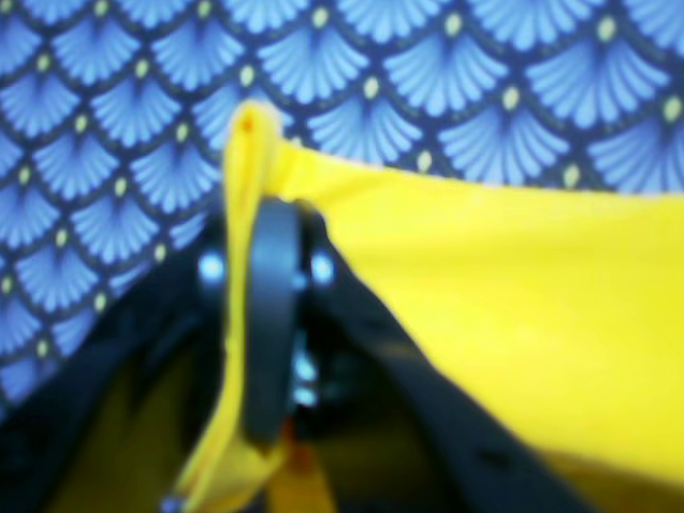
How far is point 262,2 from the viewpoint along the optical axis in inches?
7.20

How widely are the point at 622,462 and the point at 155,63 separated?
0.583 feet

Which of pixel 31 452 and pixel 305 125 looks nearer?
pixel 31 452

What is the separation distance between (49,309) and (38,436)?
0.151m

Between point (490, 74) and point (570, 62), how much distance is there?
0.80 inches

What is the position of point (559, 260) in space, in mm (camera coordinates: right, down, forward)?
(55, 1, 162)

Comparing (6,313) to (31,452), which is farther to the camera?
(6,313)

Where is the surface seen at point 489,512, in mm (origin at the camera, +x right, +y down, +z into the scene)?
(14, 24, 57)

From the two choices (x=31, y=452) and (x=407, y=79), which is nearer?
(x=31, y=452)

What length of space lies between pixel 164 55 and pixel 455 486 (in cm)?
17.0

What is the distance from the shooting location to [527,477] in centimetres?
6.4

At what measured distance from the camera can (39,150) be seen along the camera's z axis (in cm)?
19.3

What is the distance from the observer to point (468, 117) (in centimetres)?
17.4

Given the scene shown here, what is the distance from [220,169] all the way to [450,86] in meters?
0.072

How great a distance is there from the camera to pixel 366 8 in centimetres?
17.8

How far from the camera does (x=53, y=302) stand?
0.630 ft

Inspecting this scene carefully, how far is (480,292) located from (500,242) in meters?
0.015

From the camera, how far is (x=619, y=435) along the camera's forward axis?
15.6 centimetres

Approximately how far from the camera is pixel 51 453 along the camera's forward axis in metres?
0.057

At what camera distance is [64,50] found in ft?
0.634

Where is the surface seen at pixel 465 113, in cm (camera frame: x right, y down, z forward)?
(3.4, -4.0, 17.4)
